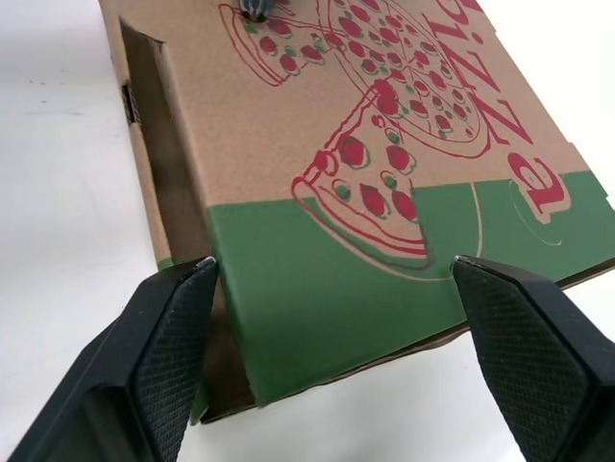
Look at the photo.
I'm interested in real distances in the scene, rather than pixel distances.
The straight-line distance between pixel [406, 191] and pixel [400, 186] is 3mm.
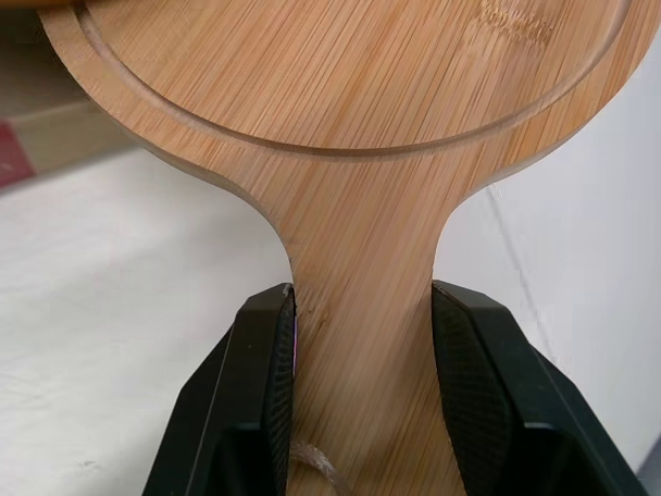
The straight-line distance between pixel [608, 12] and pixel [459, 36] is 45mm.
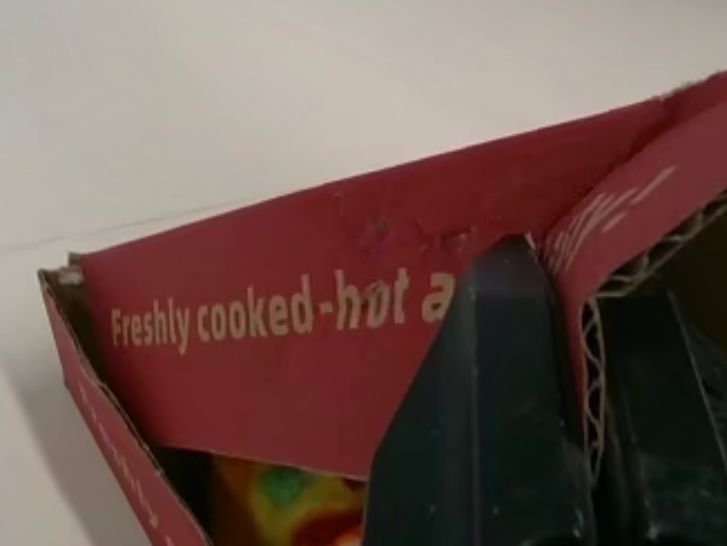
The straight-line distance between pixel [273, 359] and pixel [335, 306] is 24mm.
